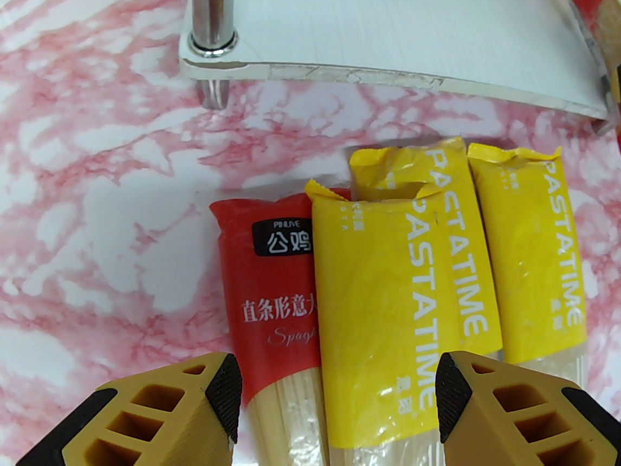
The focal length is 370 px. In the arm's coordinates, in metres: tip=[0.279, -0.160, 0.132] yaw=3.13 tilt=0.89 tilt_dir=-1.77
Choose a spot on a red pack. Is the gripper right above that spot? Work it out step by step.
Red pack: at (266, 239)
Where the gripper would land: (276, 347)
Offset right in the image ≈ -0.007 m
Offset up in the image ≈ 0.059 m
Image right, in the arm's axes = (cos(yaw), sin(yaw)) = (cos(3.13), sin(3.13)) = (-1.000, 0.012)
Image up, in the arm's axes = (-sin(yaw), cos(yaw)) = (-0.012, -1.000)
Move = offset right * image right + offset up * image up = -0.007 * (-1.000, 0.012) + 0.059 * (-0.012, -1.000) = (0.006, -0.059) m
Goal = tip + move = (0.279, -0.160) + (0.006, -0.059) = (0.285, -0.219) m
Length of the move = sqrt(0.006^2 + (-0.059)^2) = 0.059 m
Lined up (within 0.02 m)? 0.059 >= 0.02, so no
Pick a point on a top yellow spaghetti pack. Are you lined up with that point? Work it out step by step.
Top yellow spaghetti pack: at (521, 183)
Where the gripper would land: (276, 347)
Offset right in the image ≈ 0.166 m
Offset up in the image ≈ 0.102 m
Image right, in the arm's axes = (cos(yaw), sin(yaw)) = (cos(3.13), sin(3.13)) = (-1.000, 0.012)
Image up, in the arm's axes = (-sin(yaw), cos(yaw)) = (-0.012, -1.000)
Move = offset right * image right + offset up * image up = 0.166 * (-1.000, 0.012) + 0.102 * (-0.012, -1.000) = (-0.167, -0.100) m
Goal = tip + move = (0.279, -0.160) + (-0.167, -0.100) = (0.112, -0.260) m
Length of the move = sqrt((-0.167)^2 + (-0.100)^2) = 0.195 m
Lined up (within 0.02 m)? 0.195 >= 0.02, so no
